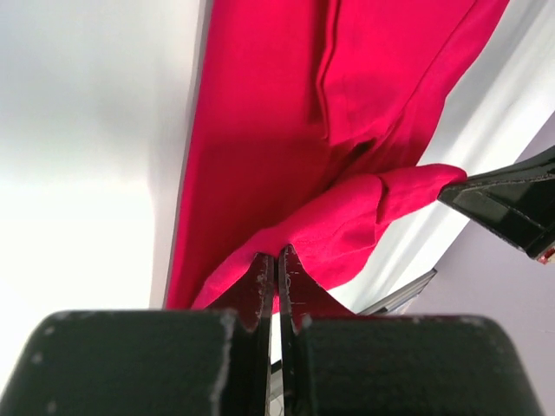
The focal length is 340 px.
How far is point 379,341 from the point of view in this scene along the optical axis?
3.2cm

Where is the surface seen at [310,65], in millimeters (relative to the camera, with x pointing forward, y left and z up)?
(145, -13, 61)

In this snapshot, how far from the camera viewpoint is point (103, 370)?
31 mm

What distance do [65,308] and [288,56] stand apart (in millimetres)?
165

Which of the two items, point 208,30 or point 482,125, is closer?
point 208,30

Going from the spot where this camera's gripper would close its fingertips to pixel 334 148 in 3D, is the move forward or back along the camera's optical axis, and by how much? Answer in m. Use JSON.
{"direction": "forward", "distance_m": 0.036}

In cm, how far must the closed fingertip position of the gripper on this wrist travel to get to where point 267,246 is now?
0.4

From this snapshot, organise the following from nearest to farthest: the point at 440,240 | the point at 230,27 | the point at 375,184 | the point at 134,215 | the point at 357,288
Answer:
the point at 230,27
the point at 134,215
the point at 375,184
the point at 357,288
the point at 440,240

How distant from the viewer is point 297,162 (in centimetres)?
17.6

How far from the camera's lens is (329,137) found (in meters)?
0.171

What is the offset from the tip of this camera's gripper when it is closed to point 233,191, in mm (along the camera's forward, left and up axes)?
(19, 21, 25)

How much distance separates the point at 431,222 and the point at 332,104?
0.413m

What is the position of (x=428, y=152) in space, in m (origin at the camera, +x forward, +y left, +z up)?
(0.339, -0.151, 0.056)

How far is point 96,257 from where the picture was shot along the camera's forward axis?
16.4 cm

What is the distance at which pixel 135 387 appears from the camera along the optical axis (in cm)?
3.0

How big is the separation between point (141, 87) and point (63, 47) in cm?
2.7

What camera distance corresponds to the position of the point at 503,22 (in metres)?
0.271

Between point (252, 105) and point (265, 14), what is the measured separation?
0.034 meters

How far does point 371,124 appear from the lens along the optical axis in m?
0.177

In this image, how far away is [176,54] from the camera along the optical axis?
0.127 metres

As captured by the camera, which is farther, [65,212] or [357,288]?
[357,288]

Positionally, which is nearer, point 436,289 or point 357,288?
point 357,288

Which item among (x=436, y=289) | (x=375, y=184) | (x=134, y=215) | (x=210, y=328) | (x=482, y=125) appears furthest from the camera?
(x=436, y=289)

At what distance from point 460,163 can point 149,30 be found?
1.371 feet

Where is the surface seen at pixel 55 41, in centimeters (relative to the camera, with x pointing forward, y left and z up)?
(10.3, 6.9, 5.1)

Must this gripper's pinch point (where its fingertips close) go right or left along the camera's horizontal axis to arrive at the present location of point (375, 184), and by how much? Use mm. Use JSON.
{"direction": "right", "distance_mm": 58}

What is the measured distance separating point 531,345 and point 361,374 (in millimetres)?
881
